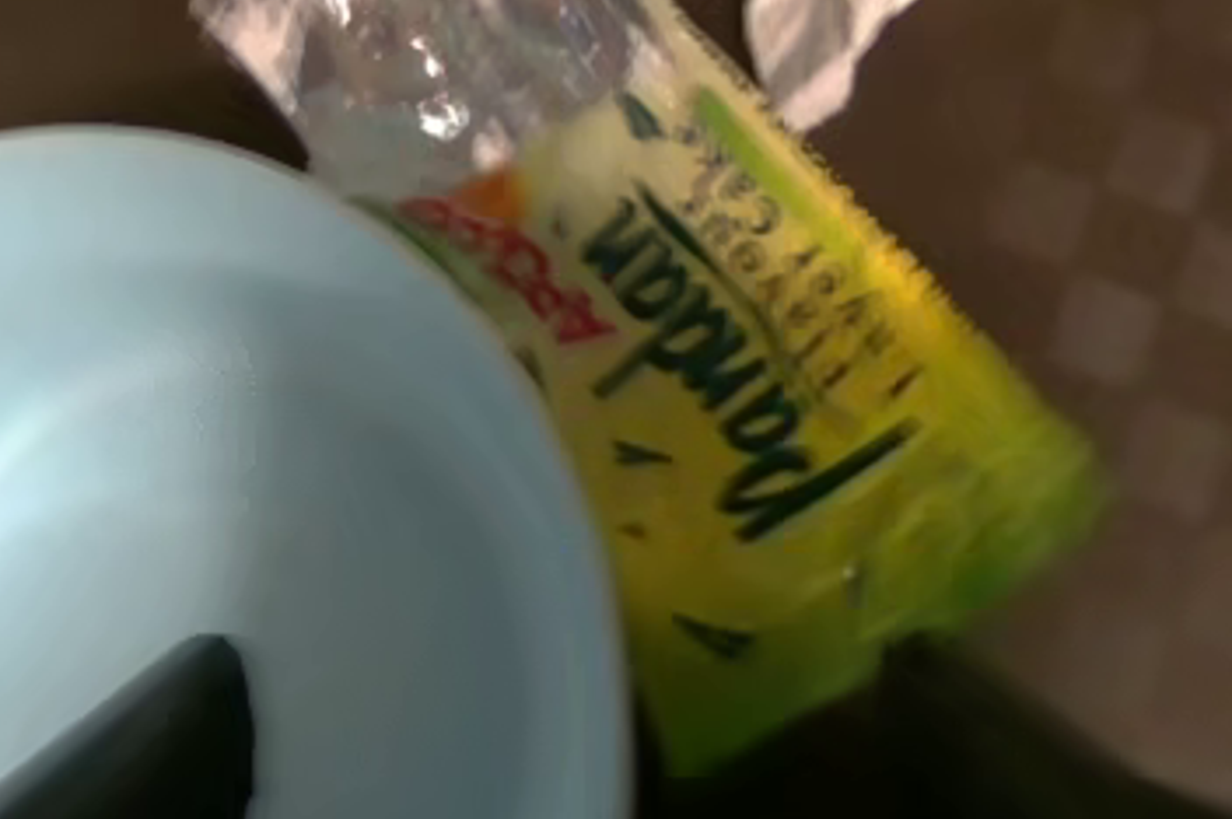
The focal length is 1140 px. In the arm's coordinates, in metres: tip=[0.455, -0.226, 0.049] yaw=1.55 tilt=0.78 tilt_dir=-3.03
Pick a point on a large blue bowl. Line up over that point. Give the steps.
Large blue bowl: pixel (64, 411)
Spot straight below the gripper: (563, 690)
Gap right in the image ≈ -0.074 m
Gap up in the image ≈ 0.033 m
Image right, in the arm's axes = (cos(yaw), sin(yaw)) = (cos(1.55), sin(1.55)) = (0.021, 1.000)
Image up, in the arm's axes = (-sin(yaw), cos(yaw)) = (-1.000, 0.021)
Move = gap right × image right + gap up × image up = -0.074 × (0.021, 1.000) + 0.033 × (-1.000, 0.021) = (-0.035, -0.073) m
Target = tip + move = (0.455, -0.226) + (-0.035, -0.073) = (0.420, -0.299) m
Distance to move = √((-0.035)² + (-0.073)²) = 0.081 m
Already lined up (within 0.02 m)? 0.081 ≥ 0.02, so no
